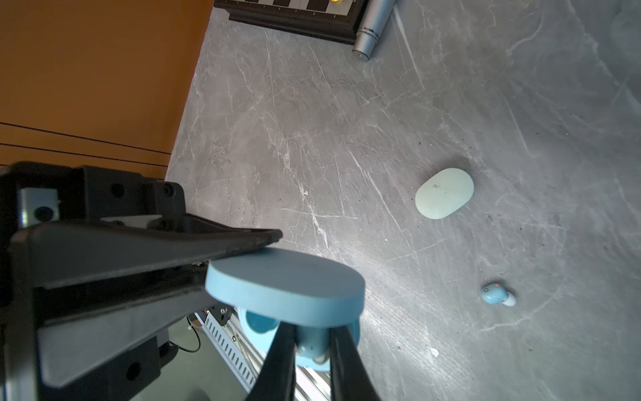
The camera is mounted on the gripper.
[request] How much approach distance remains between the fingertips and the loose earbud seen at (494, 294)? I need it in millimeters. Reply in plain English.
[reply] The fingertips would come level with the loose earbud seen at (494, 294) after a forward move of 95 millimeters.
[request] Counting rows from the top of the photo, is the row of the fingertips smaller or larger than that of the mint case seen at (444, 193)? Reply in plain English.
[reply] The row number is larger for the fingertips.
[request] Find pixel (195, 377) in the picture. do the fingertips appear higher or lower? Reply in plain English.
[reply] In the picture, the fingertips appear higher than pixel (195, 377).
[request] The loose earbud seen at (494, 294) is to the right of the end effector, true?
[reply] Yes
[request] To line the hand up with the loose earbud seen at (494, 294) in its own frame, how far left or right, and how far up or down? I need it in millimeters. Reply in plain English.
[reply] The in-plane displacement from the gripper axis to the loose earbud seen at (494, 294) amounts to 184 millimeters right and 98 millimeters down.
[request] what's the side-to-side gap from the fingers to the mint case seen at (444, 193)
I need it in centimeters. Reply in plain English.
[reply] Measured left/right from the fingertips, the mint case seen at (444, 193) sits 14.2 centimeters right.
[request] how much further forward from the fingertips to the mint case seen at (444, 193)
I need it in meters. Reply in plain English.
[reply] Along the gripper's pointing direction, the mint case seen at (444, 193) lies ahead of the fingertips by 0.150 meters.
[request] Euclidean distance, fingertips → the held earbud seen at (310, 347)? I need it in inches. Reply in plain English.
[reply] From the fingertips, the distance to the held earbud seen at (310, 347) comes to 0.6 inches.
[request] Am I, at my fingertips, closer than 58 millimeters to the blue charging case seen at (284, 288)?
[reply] Yes
